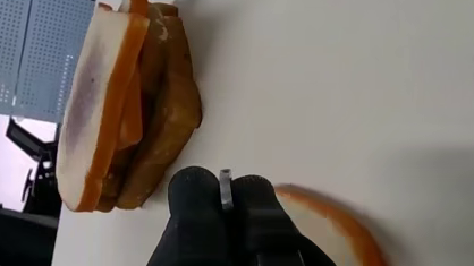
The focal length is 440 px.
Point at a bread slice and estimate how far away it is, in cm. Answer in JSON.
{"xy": [115, 39], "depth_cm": 25.6}
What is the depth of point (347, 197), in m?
0.151
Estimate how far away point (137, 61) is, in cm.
26.4
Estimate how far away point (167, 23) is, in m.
0.309
